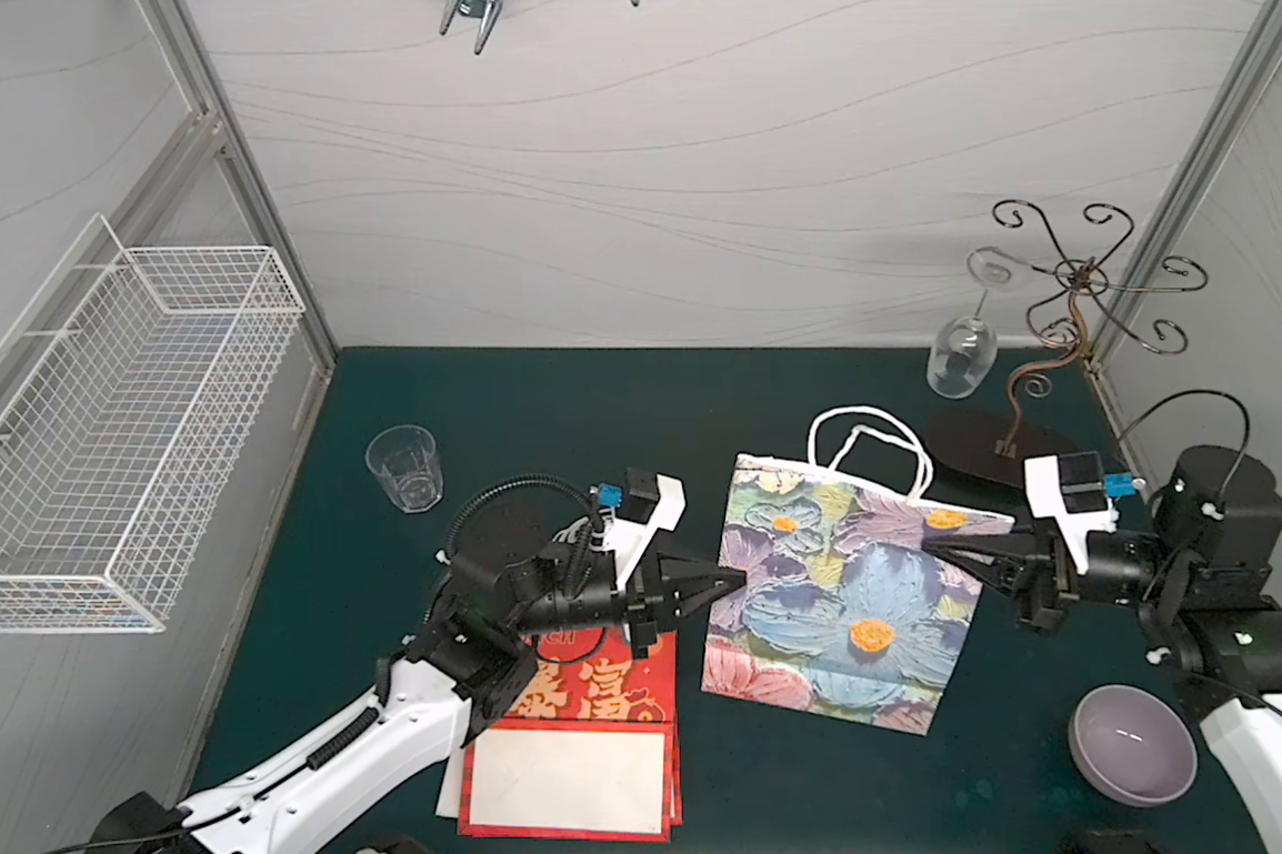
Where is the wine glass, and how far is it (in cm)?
(961, 353), 94.8 cm
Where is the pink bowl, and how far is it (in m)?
(1128, 744), 0.846 m
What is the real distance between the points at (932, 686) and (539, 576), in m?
0.359
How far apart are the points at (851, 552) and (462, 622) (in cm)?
31.3
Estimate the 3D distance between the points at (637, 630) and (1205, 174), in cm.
91.9
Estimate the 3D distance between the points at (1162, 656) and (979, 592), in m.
0.138
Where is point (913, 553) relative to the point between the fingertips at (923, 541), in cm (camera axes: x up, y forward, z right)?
-1.2, 1.7, -0.3
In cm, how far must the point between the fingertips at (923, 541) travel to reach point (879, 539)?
3.4
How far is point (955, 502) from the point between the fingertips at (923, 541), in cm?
4.9
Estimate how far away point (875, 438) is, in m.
0.527
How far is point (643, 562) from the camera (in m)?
0.632
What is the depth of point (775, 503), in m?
0.626
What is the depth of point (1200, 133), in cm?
99.5
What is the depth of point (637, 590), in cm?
62.7
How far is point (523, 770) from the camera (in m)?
0.808
